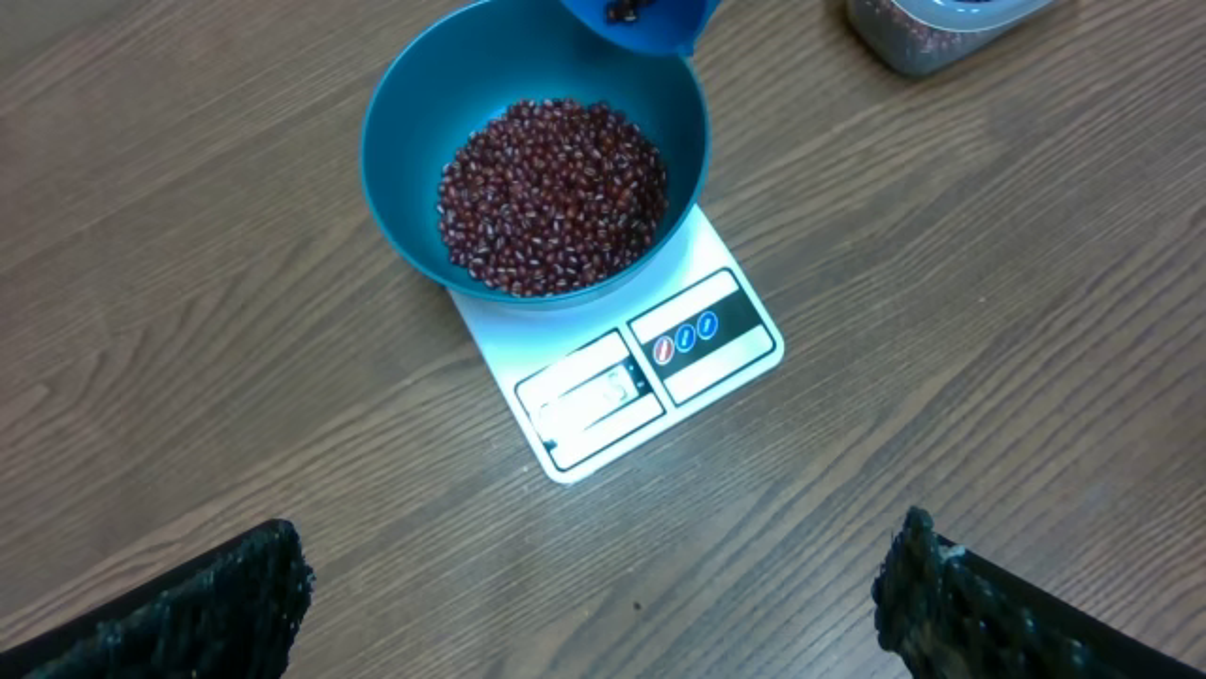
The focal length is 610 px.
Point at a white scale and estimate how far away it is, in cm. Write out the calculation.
Position in the image: (609, 366)
Edges: (504, 393), (738, 267)
Size in the image = sqrt((738 - 504)^2 + (393 - 267)^2) = 266 px
Actual size: about 15.1 cm
Distance from the camera = focal length * actual size / size in the image = 610 * 15.1 / 266 = 34.6 cm
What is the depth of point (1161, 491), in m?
0.328
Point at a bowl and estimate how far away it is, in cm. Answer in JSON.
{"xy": [509, 49], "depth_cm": 33.4}
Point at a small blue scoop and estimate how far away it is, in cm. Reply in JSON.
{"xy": [664, 34], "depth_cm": 30.0}
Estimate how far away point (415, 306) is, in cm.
37.8
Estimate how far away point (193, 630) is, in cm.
7.1
